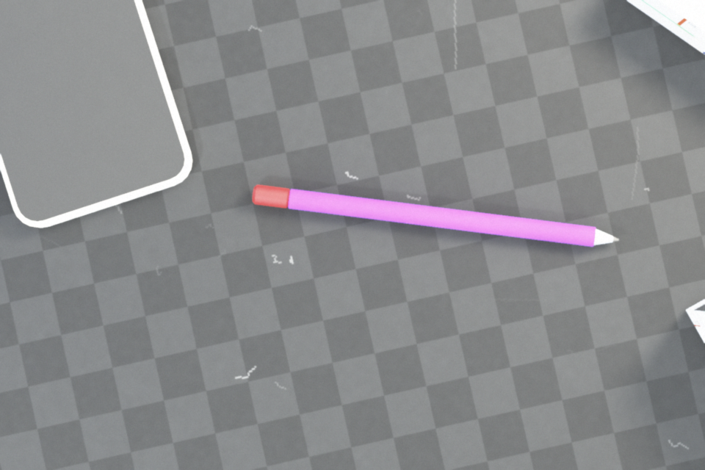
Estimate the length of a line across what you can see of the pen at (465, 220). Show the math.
True span ≈ 14.7 cm
Edges: (253, 194), (618, 240)
Apparent span = √((618 - 253)² + (240 - 194)²) = 368 px
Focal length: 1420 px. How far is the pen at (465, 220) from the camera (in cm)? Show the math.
Distance = focal length × true span / apparent span = 1420 × 14.7 / 368 = 56.7 cm
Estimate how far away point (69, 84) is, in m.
0.564
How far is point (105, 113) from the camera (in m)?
0.564
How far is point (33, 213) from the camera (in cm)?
56.3
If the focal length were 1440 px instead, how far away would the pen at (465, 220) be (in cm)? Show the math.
Distance = focal length × true span / apparent span = 1440 × 14.7 / 368 = 57.5 cm
